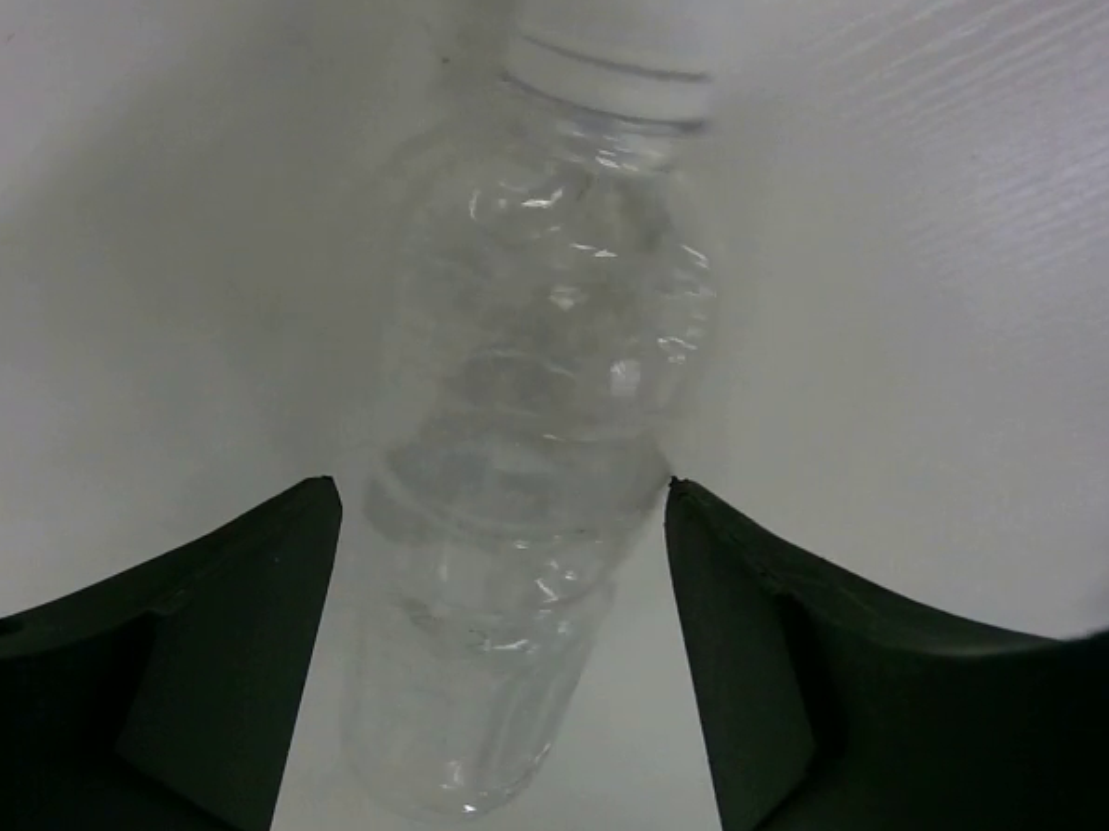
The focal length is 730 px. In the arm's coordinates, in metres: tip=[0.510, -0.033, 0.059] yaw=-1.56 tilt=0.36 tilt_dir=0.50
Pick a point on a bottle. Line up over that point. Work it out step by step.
Bottle: at (555, 294)
Where the gripper would land: (526, 397)
Error right in the image ~ 0.006 m
Error up in the image ~ 0.028 m
Image right, in the arm's axes = (cos(yaw), sin(yaw)) = (cos(-1.56), sin(-1.56)) = (0.011, -1.000)
Image up, in the arm's axes = (-sin(yaw), cos(yaw)) = (1.000, 0.011)
Move = error right * image right + error up * image up = 0.006 * (0.011, -1.000) + 0.028 * (1.000, 0.011) = (0.028, -0.006) m
New position = tip + move = (0.510, -0.033) + (0.028, -0.006) = (0.538, -0.039) m
Distance to move = sqrt(0.028**2 + (-0.006)**2) = 0.029 m
Lined up before moving (within 0.02 m)? 0.029 >= 0.02, so no
